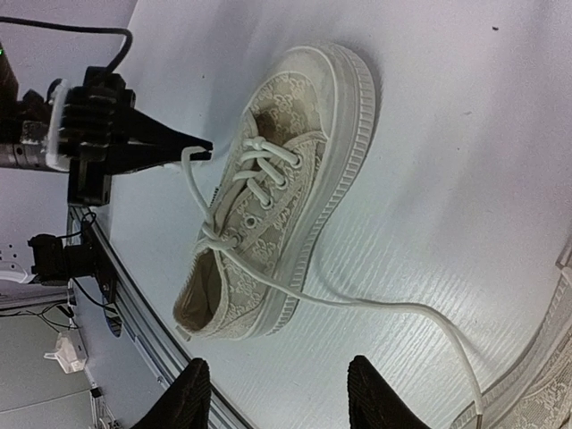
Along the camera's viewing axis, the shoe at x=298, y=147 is 18.8 cm out.
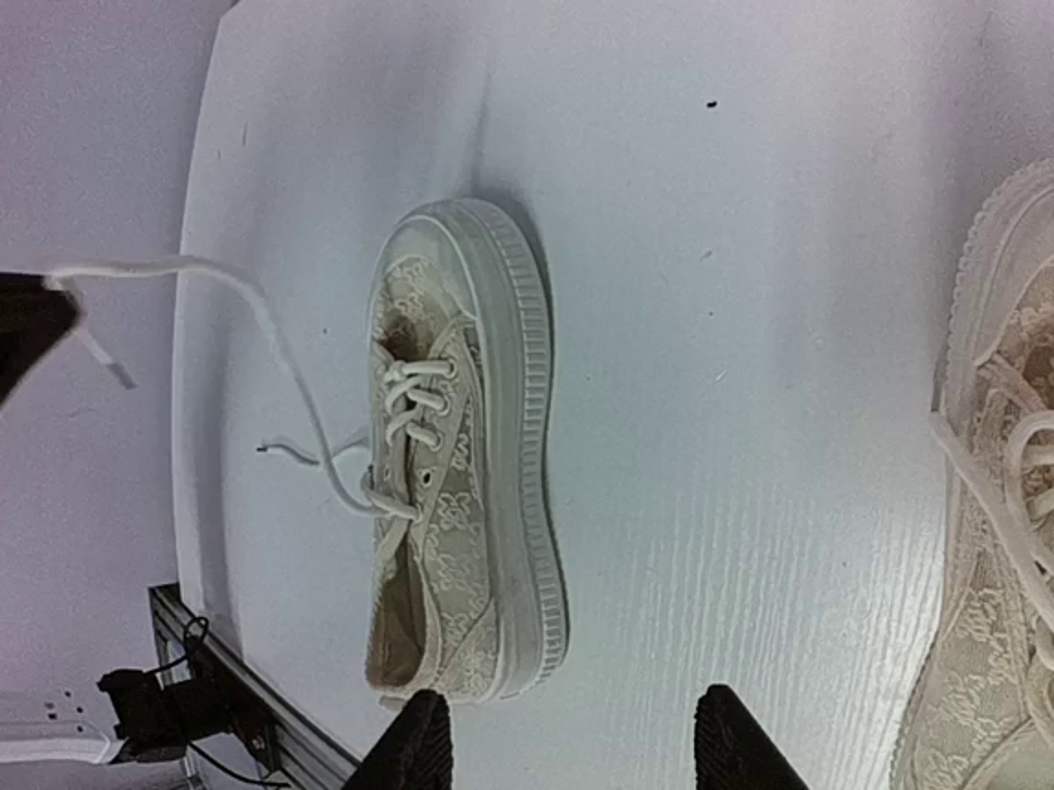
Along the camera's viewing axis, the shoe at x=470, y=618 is 25.5 cm out.
